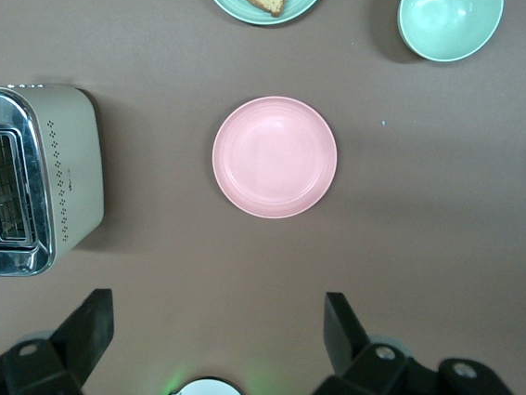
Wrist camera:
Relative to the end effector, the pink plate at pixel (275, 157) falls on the right.
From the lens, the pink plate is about 598 mm away.
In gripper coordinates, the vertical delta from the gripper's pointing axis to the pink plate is 54 mm up.
